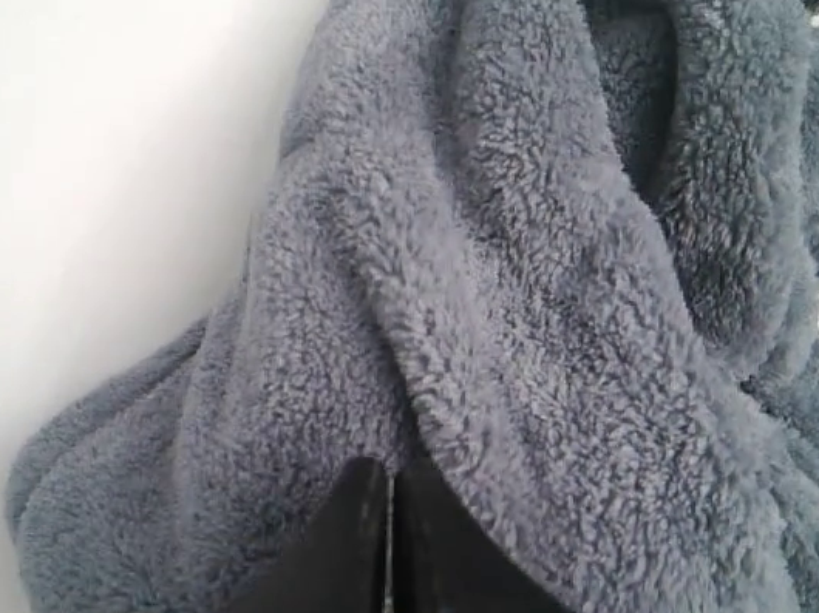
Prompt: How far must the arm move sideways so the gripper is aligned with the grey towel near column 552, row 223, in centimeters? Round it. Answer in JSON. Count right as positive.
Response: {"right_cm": 3}

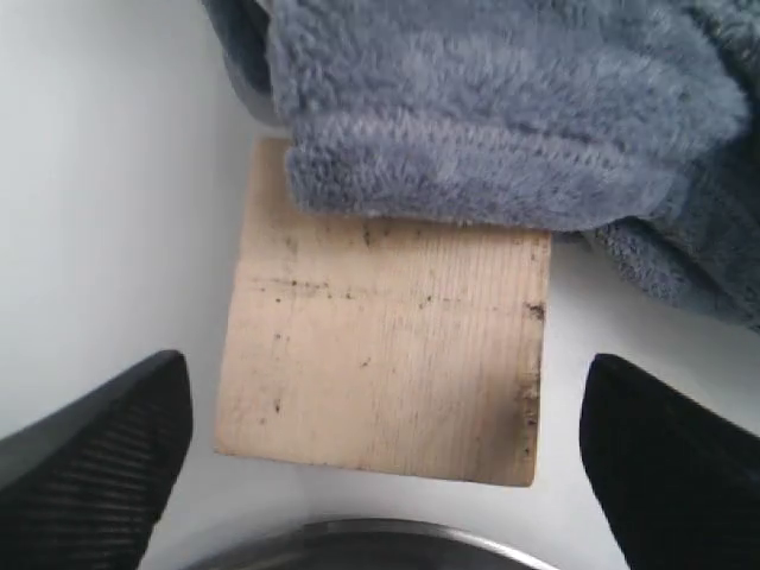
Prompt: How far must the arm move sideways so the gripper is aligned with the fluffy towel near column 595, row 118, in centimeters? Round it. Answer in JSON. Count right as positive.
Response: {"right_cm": 5}

